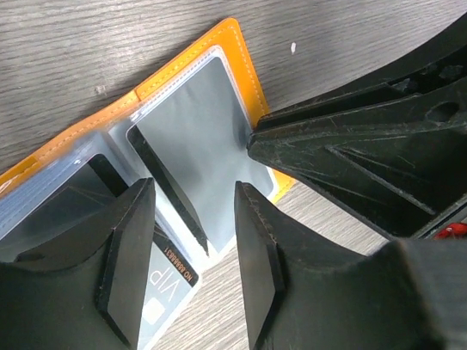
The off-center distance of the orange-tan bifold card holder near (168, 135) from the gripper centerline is 1cm left.
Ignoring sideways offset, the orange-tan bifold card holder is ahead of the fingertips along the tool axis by 2cm.
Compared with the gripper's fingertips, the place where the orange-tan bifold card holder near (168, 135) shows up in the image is higher.
